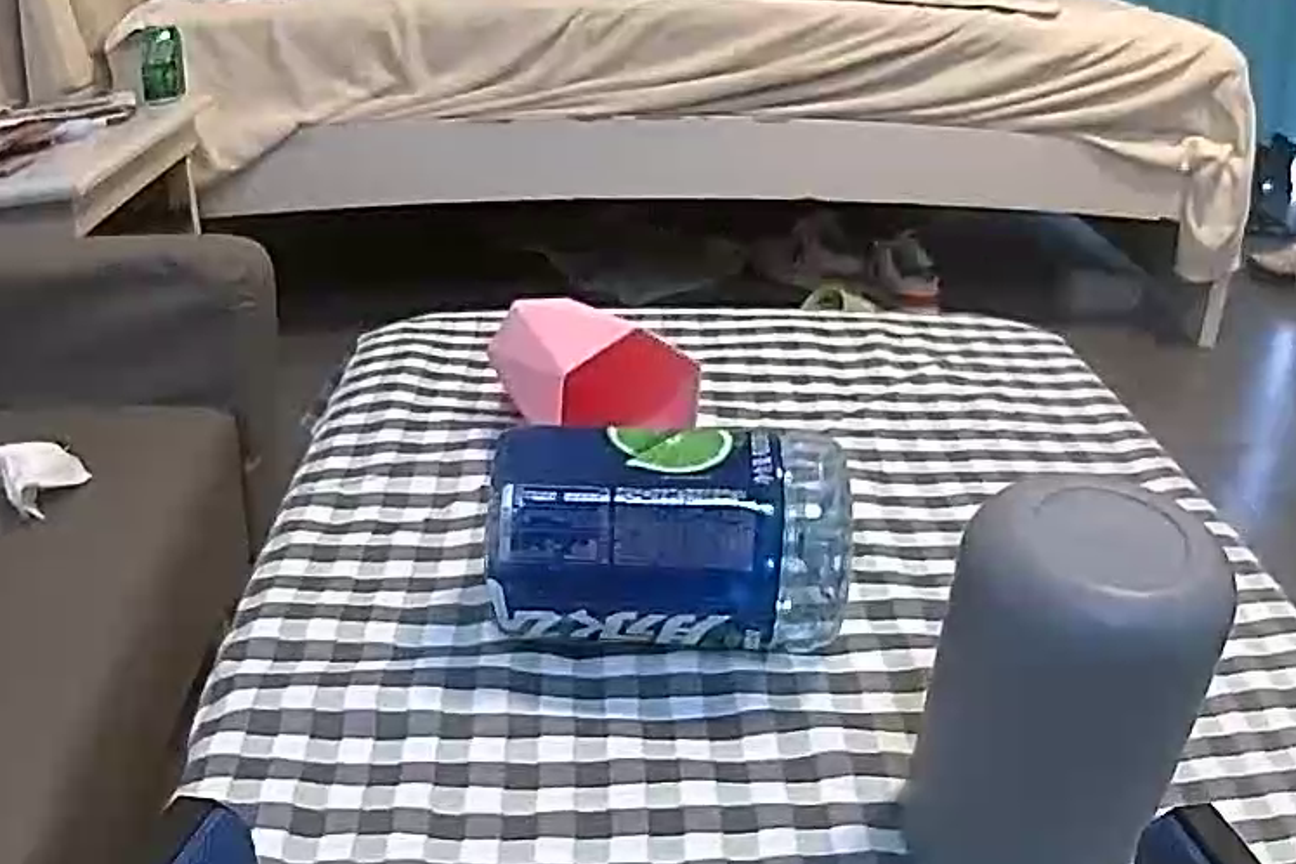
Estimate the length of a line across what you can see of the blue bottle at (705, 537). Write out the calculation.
Physical size: about 11.1 cm
Opposite edges: (486, 533), (850, 541)
Size in the image = sqrt((850 - 486)^2 + (541 - 533)^2) = 364 px
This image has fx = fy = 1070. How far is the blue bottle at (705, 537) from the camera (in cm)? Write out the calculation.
Depth = focal length * physical size / size in the image = 1070 * 11.1 / 364 = 32.6 cm
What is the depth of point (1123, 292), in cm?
199.7
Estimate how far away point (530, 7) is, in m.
1.529
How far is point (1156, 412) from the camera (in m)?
1.653
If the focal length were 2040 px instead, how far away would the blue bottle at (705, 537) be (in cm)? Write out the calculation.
Depth = focal length * physical size / size in the image = 2040 * 11.1 / 364 = 62.2 cm
